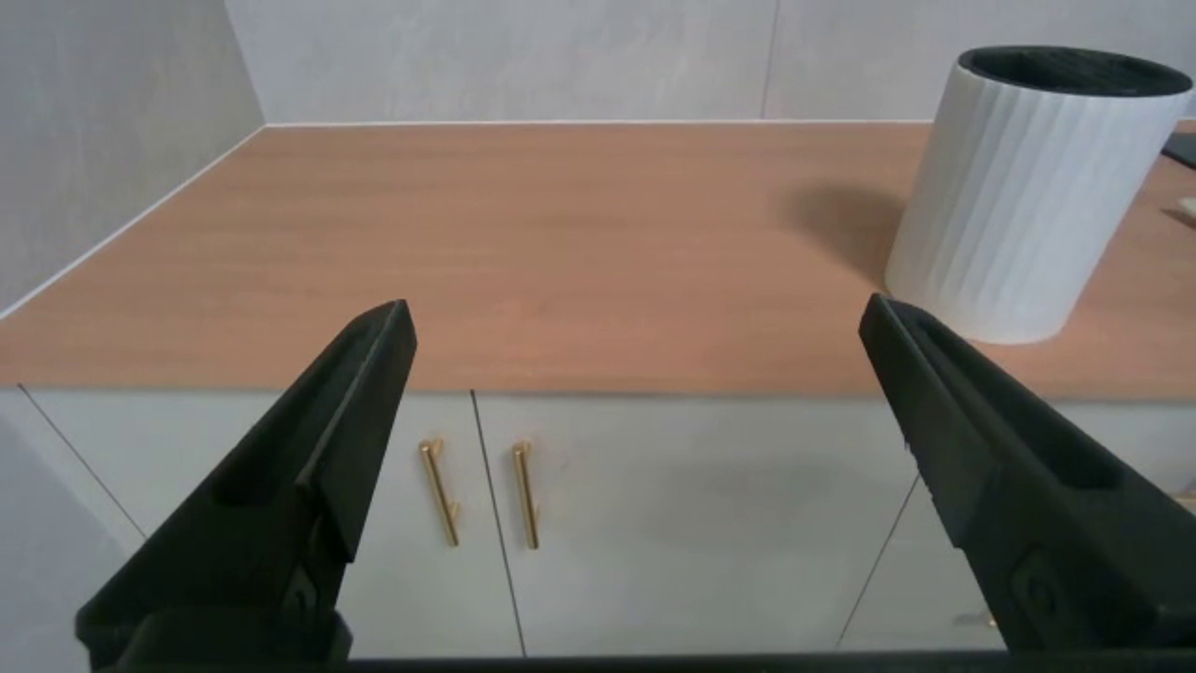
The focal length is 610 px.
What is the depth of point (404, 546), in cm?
64.4
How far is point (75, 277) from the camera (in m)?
0.61
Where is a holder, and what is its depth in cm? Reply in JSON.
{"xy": [1038, 187], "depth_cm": 41.9}
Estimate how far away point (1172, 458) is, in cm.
54.7
